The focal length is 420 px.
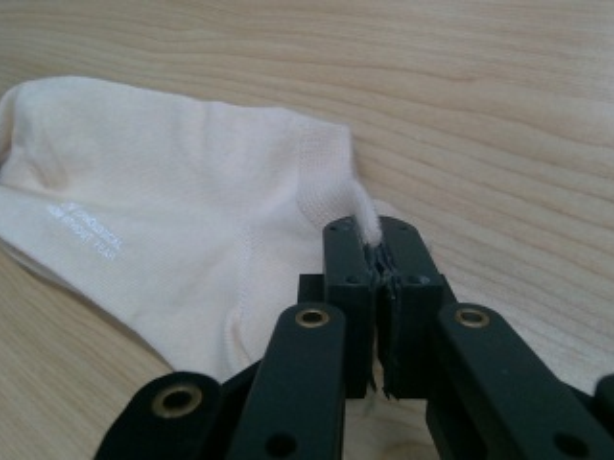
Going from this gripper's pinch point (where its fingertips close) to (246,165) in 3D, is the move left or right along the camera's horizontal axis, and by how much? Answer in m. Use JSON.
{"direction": "left", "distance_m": 0.035}

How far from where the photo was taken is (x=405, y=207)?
13.4 centimetres

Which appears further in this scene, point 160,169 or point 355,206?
point 160,169

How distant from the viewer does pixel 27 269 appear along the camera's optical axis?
170 mm

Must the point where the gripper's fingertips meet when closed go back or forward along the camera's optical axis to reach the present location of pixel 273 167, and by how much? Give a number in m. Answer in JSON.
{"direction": "forward", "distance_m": 0.021}

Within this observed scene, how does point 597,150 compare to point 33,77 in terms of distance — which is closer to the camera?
point 597,150

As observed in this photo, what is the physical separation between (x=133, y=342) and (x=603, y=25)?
0.199 meters

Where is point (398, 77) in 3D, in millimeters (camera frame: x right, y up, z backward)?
(37, 61, -166)

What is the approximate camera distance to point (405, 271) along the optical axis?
0.255 feet

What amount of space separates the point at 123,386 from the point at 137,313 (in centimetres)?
2.7

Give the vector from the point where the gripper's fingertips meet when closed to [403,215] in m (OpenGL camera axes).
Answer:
(0.015, 0.011, -0.021)

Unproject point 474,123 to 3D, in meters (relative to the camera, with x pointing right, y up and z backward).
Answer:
(0.059, 0.037, -0.143)

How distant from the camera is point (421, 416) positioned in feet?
0.335

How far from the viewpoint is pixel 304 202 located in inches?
4.62

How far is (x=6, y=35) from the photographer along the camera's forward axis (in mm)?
294

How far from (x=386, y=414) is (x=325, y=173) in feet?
0.219

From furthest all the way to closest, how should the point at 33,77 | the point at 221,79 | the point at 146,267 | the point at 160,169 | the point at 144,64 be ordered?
the point at 33,77
the point at 144,64
the point at 221,79
the point at 160,169
the point at 146,267

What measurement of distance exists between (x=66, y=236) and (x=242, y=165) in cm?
7.1

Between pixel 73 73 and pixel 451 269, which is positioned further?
pixel 73 73

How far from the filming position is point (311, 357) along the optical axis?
0.201 feet

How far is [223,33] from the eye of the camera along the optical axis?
0.719 feet

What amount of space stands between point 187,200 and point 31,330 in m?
0.074

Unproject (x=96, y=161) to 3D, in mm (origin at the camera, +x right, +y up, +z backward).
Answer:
(-83, 27, -171)

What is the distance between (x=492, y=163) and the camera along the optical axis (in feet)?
0.436

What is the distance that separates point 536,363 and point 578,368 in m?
0.054

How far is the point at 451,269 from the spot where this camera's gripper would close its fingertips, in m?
0.028

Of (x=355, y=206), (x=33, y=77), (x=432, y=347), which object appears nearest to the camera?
(x=432, y=347)
